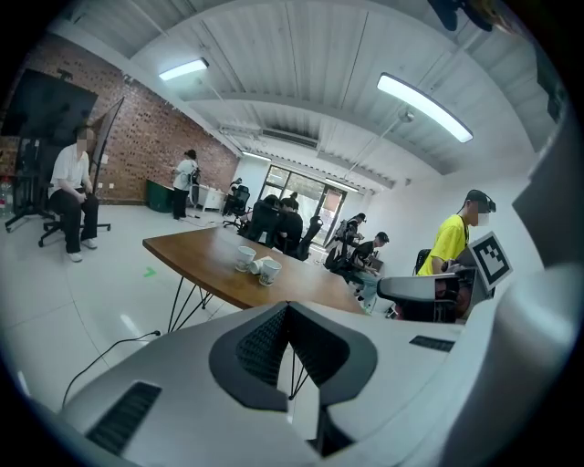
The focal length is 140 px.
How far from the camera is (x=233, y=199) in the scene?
382.0cm

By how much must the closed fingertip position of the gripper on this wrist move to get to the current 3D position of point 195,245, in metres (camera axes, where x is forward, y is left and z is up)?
(0.473, 0.450, -0.024)

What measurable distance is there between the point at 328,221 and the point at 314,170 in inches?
77.72

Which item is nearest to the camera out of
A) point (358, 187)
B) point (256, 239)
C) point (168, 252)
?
point (168, 252)

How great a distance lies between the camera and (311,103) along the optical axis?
72.41 inches

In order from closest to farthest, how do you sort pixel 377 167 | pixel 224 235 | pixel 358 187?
pixel 224 235
pixel 377 167
pixel 358 187

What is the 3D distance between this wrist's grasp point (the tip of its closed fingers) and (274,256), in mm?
760

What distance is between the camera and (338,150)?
325.2 centimetres

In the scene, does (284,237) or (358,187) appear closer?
(284,237)

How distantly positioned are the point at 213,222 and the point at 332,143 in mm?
3693

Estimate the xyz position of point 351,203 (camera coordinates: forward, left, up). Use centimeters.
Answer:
(490.6, -239.5, 97.8)

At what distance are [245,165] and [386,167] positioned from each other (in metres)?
4.876

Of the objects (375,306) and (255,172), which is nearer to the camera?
(375,306)

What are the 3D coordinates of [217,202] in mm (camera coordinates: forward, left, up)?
(4595, 2549, 994)

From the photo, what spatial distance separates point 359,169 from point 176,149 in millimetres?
5014

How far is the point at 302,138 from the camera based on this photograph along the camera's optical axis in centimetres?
283.7

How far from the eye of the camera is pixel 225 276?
1.558 ft

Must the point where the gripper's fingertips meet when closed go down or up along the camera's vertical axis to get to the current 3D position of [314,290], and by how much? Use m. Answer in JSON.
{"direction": "down", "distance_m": 0.239}

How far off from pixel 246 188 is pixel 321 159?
237.0cm

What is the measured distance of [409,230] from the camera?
2435mm

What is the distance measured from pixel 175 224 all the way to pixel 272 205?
214.3 centimetres

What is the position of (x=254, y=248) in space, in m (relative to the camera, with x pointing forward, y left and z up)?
(0.853, 0.218, -0.120)

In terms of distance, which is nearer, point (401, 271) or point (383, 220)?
point (401, 271)

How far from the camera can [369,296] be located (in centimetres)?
184.1

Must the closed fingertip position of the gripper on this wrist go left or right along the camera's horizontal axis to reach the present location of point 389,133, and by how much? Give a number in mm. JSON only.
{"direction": "right", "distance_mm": 1698}

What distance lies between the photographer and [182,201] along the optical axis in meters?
2.571

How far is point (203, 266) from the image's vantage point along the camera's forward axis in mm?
468
